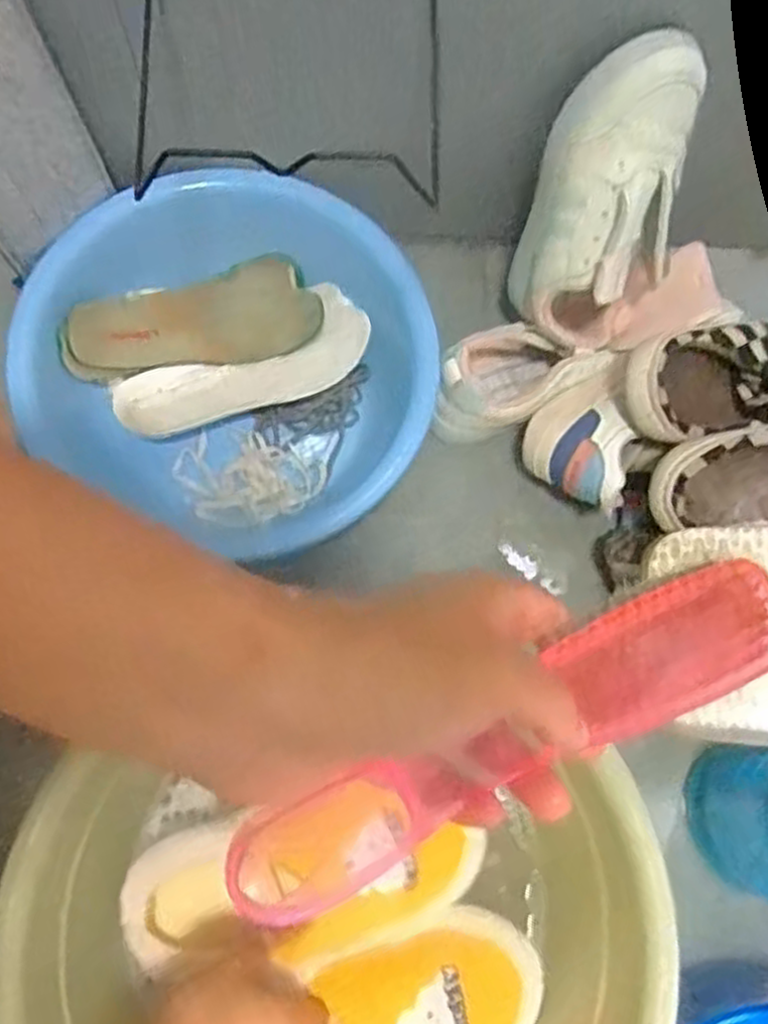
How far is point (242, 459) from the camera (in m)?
0.634
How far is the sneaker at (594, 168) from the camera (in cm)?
60.0
